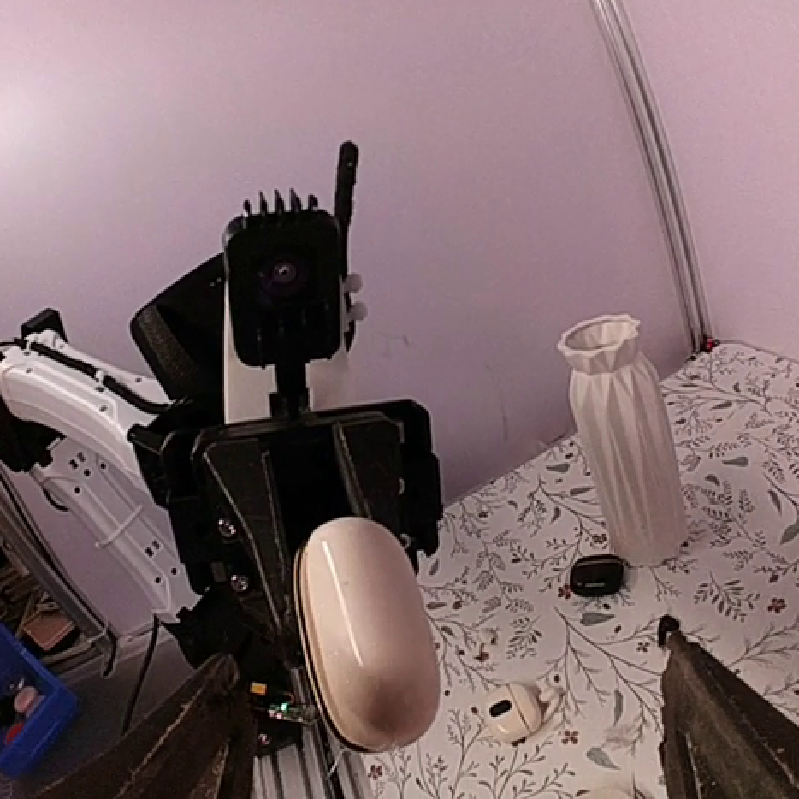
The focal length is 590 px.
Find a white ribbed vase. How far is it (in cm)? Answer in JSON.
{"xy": [618, 404], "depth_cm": 45.5}
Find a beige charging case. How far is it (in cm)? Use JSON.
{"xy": [366, 637], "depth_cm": 10.8}
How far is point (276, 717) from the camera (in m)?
0.492
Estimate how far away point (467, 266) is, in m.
0.741
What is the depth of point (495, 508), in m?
0.709
